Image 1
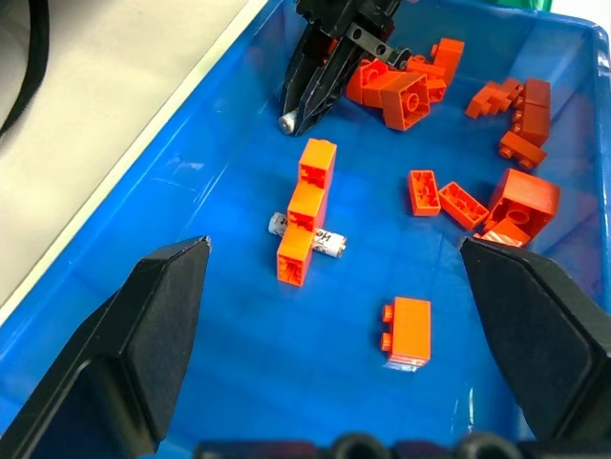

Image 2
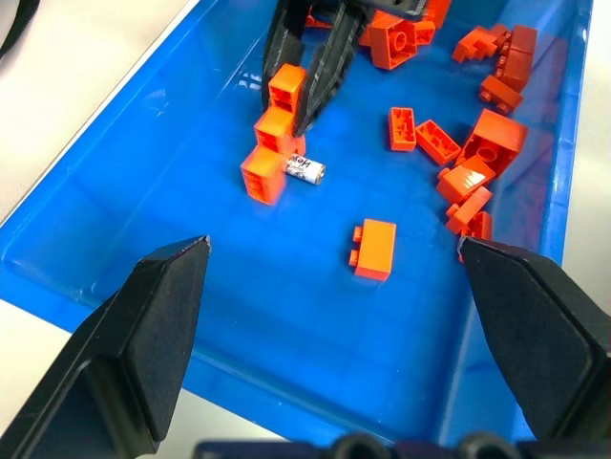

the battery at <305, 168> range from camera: 231 millimeters
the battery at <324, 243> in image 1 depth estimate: 214 millimeters
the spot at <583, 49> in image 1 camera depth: 259 millimeters
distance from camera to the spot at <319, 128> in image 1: 277 millimeters
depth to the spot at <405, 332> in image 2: 202 millimeters
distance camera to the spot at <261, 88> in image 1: 275 millimeters
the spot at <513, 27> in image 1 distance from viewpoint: 274 millimeters
